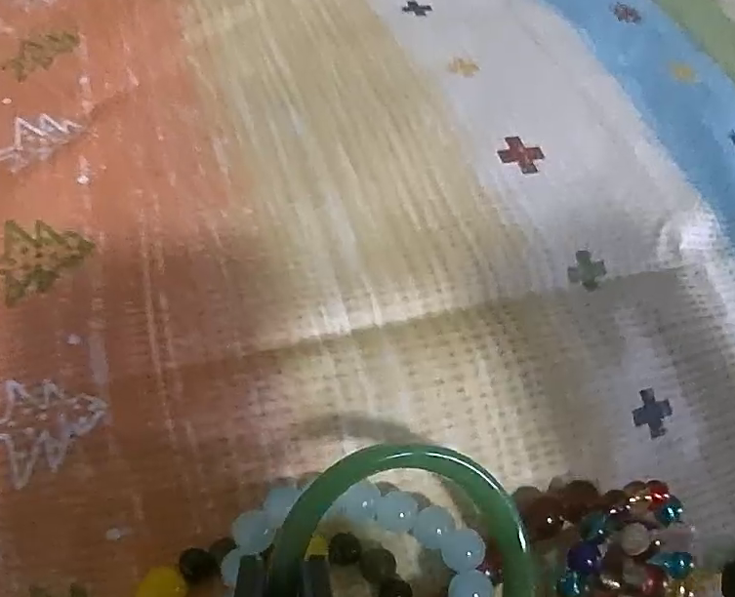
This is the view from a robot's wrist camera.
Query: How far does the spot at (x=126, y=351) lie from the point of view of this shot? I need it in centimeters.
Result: About 17.8 centimeters from the camera.
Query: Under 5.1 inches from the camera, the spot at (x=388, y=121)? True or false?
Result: False
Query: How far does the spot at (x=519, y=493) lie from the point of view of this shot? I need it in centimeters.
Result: It's about 16.8 centimeters away.
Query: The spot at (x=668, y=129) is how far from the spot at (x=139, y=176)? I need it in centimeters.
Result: I'd say 24.4 centimeters.
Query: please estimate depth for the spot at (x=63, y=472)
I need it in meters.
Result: It's roughly 0.154 meters from the lens.
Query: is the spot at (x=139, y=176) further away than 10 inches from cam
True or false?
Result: False
